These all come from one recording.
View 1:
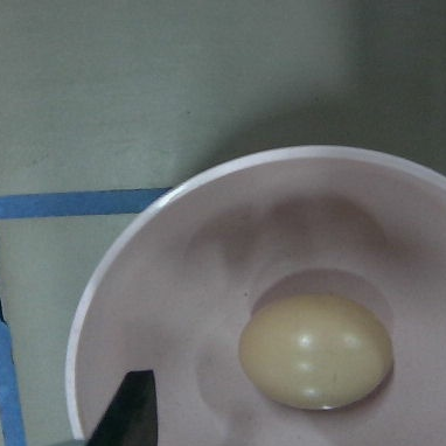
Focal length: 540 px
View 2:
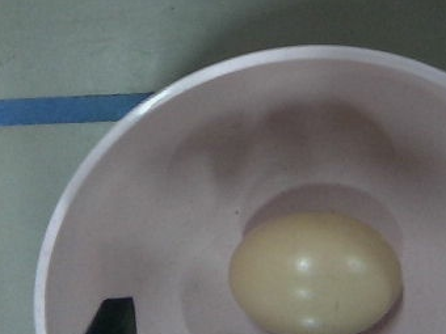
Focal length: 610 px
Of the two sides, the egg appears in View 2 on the right.
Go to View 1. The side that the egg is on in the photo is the right.
